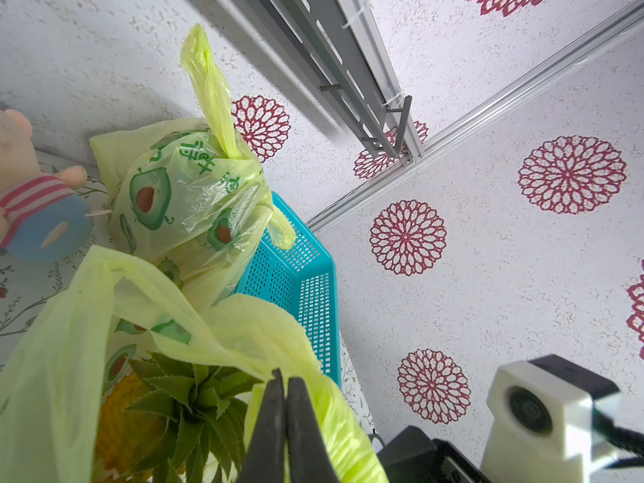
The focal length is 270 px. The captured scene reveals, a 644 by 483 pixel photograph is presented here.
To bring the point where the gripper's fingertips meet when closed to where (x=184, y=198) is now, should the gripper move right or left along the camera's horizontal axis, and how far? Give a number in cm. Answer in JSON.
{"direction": "left", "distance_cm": 12.8}

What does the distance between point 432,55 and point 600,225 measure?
0.493 meters

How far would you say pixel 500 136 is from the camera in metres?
0.725

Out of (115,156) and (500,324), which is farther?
(500,324)

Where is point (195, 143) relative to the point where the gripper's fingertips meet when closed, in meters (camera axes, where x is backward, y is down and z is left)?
(-0.169, -0.145, 0.120)

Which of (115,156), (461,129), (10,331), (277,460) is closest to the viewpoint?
(277,460)

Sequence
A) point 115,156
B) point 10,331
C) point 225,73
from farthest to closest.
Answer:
point 225,73 > point 115,156 > point 10,331

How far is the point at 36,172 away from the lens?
0.245 metres

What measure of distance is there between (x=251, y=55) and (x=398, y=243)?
606 mm

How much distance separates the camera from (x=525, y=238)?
2.261 feet

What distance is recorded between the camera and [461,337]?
73.0 cm

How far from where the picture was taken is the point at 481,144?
0.742 meters

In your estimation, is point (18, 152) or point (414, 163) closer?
point (18, 152)

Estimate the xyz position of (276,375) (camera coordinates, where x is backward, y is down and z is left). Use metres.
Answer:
(-0.098, 0.046, 0.017)

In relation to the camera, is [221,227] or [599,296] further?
[599,296]

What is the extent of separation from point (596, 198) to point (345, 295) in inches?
24.15

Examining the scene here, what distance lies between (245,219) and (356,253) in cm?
61.0

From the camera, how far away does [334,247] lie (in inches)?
35.55

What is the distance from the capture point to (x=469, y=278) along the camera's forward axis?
2.402 ft

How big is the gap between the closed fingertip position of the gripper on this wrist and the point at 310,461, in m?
0.035

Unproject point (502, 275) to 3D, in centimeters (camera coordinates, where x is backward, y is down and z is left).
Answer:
(-70.2, 7.7, -42.8)

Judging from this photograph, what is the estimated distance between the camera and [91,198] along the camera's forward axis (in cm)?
35.0

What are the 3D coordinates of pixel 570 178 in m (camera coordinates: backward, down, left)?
(-0.665, -0.132, -0.544)

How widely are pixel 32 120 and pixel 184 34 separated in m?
0.207

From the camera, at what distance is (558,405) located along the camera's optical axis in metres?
0.141

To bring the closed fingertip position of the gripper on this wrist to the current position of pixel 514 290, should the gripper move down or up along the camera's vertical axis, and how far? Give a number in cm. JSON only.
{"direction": "down", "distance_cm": 5.7}

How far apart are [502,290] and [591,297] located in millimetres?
148
